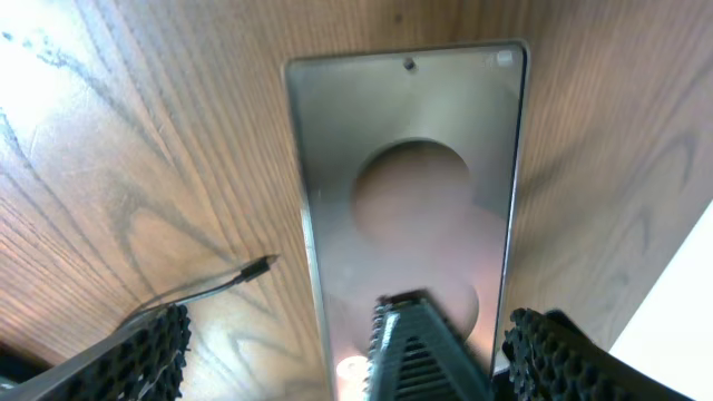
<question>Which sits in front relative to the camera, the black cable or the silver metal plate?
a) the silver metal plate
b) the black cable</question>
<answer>a) the silver metal plate</answer>
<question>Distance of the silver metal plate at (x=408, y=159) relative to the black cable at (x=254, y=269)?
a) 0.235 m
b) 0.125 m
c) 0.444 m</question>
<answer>a) 0.235 m</answer>
